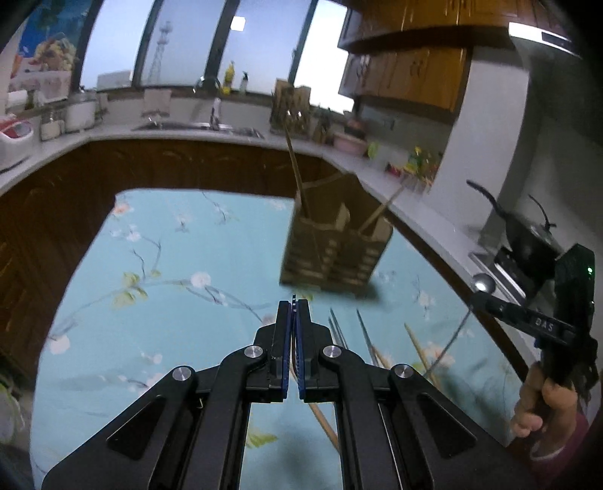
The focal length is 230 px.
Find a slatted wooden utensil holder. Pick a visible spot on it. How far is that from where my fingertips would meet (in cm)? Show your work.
Where the fingertips would meet: pixel (290, 308), depth ≈ 13.1 cm
Slatted wooden utensil holder: pixel (327, 254), depth ≈ 33.7 cm
Forward = object depth - fingertip depth = 33.7 - 13.1 = 20.6 cm
Right of the fingertips ≈ 5.4 cm
Down from the fingertips ≈ -2.5 cm
Total distance = √(forward² + right² + down²) = √(20.6² + 5.4² + (-2.5)²) = 21.4 cm
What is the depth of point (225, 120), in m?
1.496
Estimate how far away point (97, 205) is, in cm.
107.2
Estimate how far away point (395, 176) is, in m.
1.332
